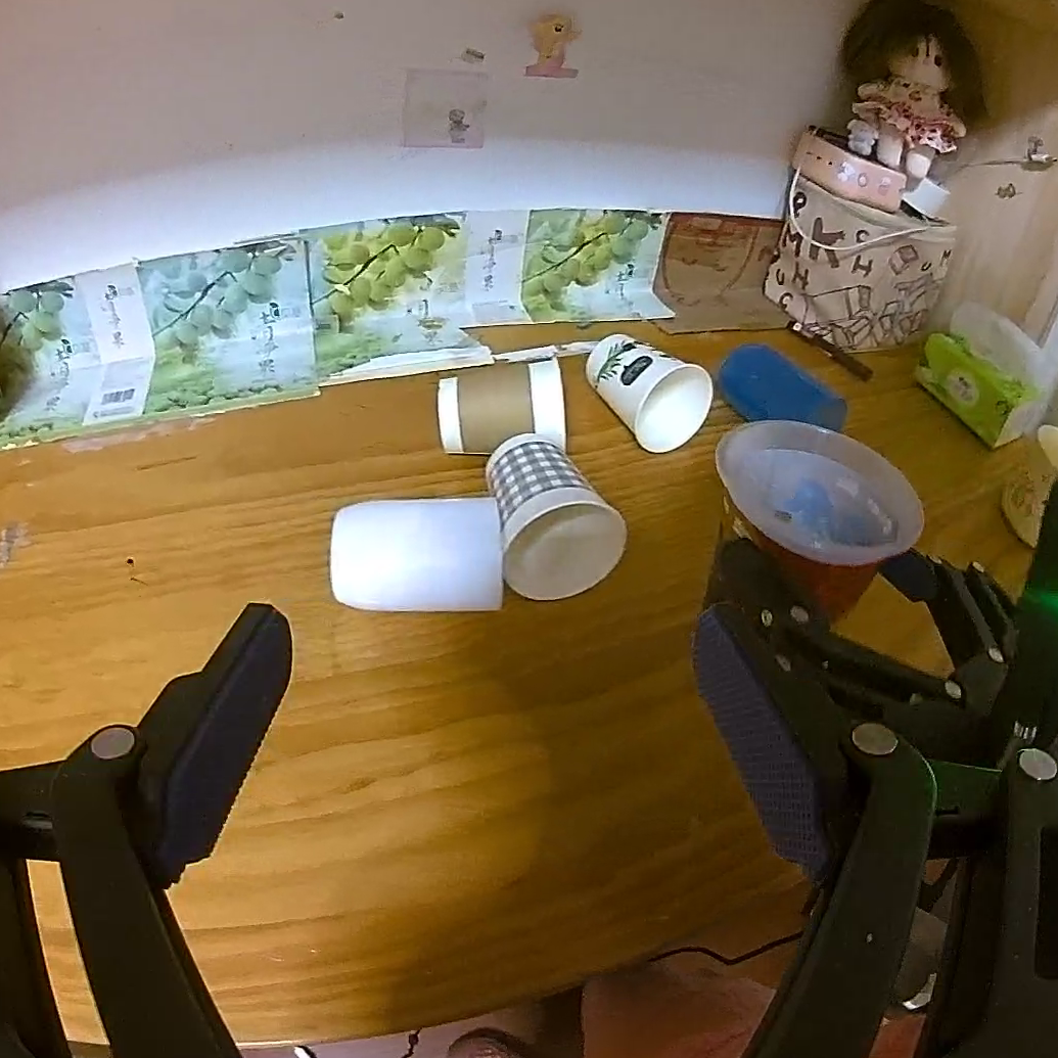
After rotating the photo 90 degrees clockwise, is the doll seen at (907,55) higher or lower than the white printed cup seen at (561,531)?

lower

For a loop over y counting down from height-1 in top-left-origin pixel coordinates, which is reached first, the white printed cup or the doll?

the white printed cup

Scrolling through this picture from its upper end, which of the doll or the white printed cup do you come across first?

the doll

If the doll drifted to the right in the image, would it gain clearance from the white printed cup?

yes

